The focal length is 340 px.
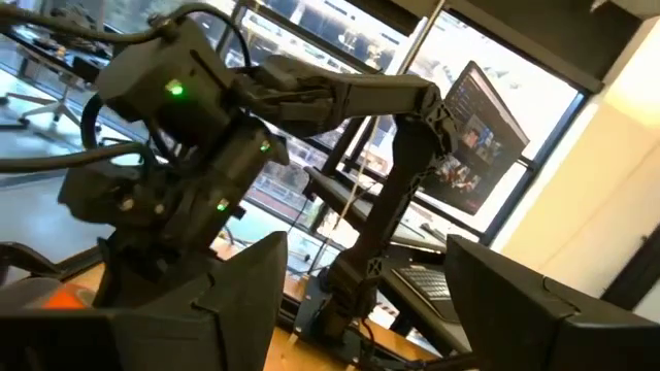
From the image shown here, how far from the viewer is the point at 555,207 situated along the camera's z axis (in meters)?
2.880

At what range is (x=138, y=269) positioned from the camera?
0.241 meters

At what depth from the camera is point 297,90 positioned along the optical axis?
272mm

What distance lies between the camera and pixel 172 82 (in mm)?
206

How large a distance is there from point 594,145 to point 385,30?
209.4cm

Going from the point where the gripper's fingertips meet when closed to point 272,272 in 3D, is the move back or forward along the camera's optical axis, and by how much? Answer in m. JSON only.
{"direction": "back", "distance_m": 0.021}

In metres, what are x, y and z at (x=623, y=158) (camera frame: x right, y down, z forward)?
(2.425, -0.256, 2.758)

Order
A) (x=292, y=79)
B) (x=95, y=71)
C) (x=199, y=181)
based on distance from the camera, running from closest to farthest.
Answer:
(x=199, y=181)
(x=292, y=79)
(x=95, y=71)

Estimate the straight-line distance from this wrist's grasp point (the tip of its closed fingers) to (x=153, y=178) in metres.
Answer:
0.175

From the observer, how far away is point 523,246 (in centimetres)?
294.3

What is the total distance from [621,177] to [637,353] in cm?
363.2

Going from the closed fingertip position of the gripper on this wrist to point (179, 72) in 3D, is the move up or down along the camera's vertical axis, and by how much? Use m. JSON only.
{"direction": "up", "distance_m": 0.092}

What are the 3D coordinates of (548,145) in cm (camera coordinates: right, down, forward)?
(201.2, -40.3, 309.9)

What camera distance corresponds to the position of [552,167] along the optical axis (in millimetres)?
2908

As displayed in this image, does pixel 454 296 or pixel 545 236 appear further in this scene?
pixel 545 236

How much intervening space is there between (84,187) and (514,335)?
239 mm

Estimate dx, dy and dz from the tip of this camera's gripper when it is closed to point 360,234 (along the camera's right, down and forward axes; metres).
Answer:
(0.034, 0.055, 0.430)

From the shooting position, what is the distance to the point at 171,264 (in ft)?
0.788

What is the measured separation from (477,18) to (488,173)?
231.8 centimetres

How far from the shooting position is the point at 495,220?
3272 millimetres

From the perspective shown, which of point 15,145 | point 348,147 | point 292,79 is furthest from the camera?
point 15,145

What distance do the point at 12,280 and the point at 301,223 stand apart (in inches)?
115.68

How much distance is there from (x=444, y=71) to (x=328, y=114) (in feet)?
10.530

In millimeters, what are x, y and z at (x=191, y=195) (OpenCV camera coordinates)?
(-102, 5, 239)

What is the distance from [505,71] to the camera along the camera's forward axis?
3.059 m

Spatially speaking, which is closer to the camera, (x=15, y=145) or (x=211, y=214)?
(x=211, y=214)
